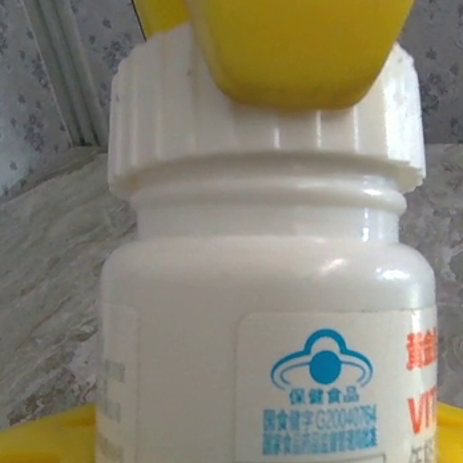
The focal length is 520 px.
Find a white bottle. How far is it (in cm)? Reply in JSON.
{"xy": [266, 394], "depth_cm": 5.2}
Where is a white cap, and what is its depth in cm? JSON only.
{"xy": [172, 115], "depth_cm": 5.7}
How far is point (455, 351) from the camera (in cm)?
33.7
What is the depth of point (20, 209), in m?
0.58
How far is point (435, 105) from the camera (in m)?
0.63
